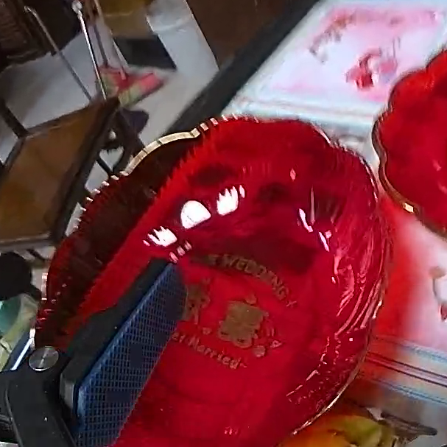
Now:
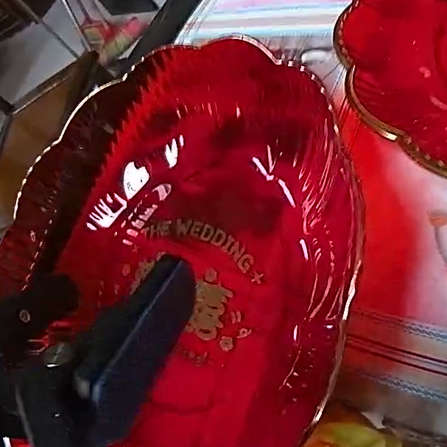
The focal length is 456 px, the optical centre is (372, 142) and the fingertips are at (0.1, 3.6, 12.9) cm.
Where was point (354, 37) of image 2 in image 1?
[387, 133]
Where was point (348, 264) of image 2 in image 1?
[372, 298]
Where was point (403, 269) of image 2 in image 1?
[405, 306]
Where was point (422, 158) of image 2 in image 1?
[430, 225]
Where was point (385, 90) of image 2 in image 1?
[407, 175]
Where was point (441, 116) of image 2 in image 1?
[446, 198]
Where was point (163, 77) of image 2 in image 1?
[216, 139]
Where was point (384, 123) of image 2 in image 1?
[405, 198]
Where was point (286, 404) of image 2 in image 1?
[303, 398]
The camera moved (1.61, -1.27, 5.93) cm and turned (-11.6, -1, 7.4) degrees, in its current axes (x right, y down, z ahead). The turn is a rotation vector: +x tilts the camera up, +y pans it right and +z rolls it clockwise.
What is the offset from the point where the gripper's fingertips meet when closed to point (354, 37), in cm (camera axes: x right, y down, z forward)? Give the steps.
Match in image 1: (387, 133)
Lens distortion: small
With the camera's turn undone = (387, 133) rotated by (11.6, 1, -7.4) degrees = (388, 37)
Disparity in x = 388 - 354 = 34 px
Pixels from centre = 388 - 372 = 16 px
Depth = (focal length * move right - pixels from centre * move ahead) / disparity = (456 * 1.61 - 16 * 5.93) / 34 = (734.16 - 94.88) / 34 = 639.28 / 34 = 18.8 cm
Right of the camera = (x - centre x) * depth / focal length = (354 - 372) * 18.8 / 456 = -0.7 cm
Down from the camera = (y - centre y) * depth / focal length = (37 - 142) * 18.8 / 456 = -4.3 cm
From the fingertips = (right, down, depth) - fingertips = (-0.7, -4.3, 18.8) - (0.1, 3.6, 12.9) = (-0.8, -7.9, 5.9) cm
Is that point where the fingertips would close? no
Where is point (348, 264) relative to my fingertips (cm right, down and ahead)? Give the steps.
Match in image 1: (372, 298)
Lens distortion: too large to triangulate
Depth by eye ≈ 12.4 cm
Right of the camera = (x - centre x) * depth / focal length = (348 - 372) * 12.4 / 456 = -0.7 cm
Down from the camera = (y - centre y) * depth / focal length = (264 - 142) * 12.4 / 456 = 3.3 cm
From the fingertips = (right, down, depth) - fingertips = (-0.7, 3.3, 12.4) - (0.1, 3.6, 12.9) = (-0.8, -0.3, -0.5) cm
Is that point where the fingertips would close? yes
